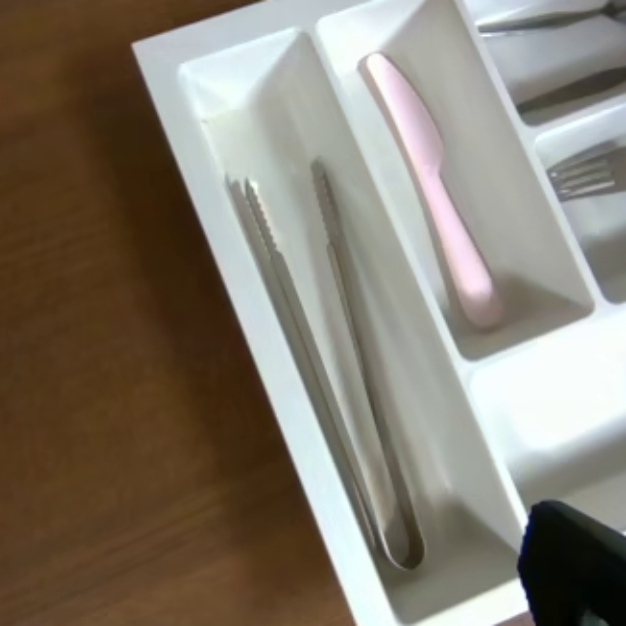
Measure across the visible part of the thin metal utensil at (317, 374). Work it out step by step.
Physical span ≈ 23.6 cm
Endpoints: (227, 183), (409, 569)
Span in pixels = √((409 - 227)² + (569 - 183)²) = 427 px
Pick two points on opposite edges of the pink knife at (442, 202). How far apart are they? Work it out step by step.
Physical span ≈ 17.4 cm
Endpoints: (381, 54), (493, 326)
Span in pixels = √((493 - 381)² + (326 - 54)²) = 294 px
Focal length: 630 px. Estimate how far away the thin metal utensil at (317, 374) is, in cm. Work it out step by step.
Depth = focal length · physical span / span in pixels = 630 · 23.6 / 427 = 34.8 cm
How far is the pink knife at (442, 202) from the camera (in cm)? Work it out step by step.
Depth = focal length · physical span / span in pixels = 630 · 17.4 / 294 = 37.3 cm
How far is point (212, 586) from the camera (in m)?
0.34
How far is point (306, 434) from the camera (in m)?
0.30
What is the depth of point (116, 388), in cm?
35.0
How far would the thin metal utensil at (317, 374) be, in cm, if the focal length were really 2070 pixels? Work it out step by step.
Depth = focal length · physical span / span in pixels = 2070 · 23.6 / 427 = 114.4 cm
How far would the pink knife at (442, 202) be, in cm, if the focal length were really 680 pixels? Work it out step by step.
Depth = focal length · physical span / span in pixels = 680 · 17.4 / 294 = 40.2 cm
